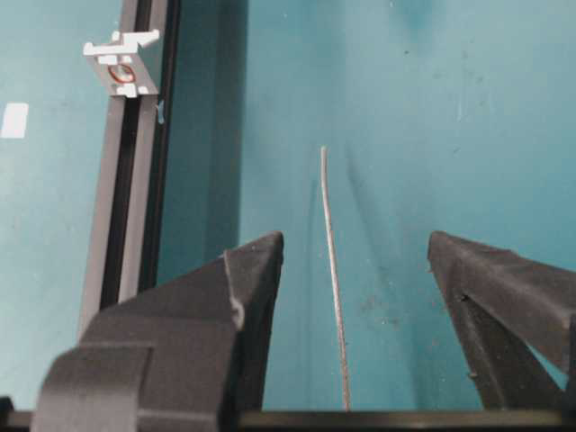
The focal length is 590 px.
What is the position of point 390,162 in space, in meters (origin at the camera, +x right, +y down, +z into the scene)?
(0.045, -0.027, 0.251)

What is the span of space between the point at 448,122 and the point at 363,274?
0.258 feet

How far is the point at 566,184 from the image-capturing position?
240mm

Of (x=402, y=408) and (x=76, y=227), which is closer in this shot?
(x=402, y=408)

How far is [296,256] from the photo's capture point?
239mm

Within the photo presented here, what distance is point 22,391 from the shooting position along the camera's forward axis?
0.746 ft

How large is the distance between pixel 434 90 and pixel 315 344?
12.5cm

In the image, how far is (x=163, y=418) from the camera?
67mm

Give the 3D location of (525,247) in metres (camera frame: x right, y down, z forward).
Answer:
(0.096, 0.009, 0.232)

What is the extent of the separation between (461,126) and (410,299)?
8.1 cm

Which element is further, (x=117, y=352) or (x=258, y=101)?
(x=258, y=101)

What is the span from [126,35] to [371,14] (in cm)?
11.8

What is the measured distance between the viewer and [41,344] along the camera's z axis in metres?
0.234

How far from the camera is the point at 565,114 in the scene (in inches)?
9.91

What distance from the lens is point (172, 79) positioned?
249mm

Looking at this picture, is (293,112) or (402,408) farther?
(293,112)

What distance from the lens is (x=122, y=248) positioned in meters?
0.211
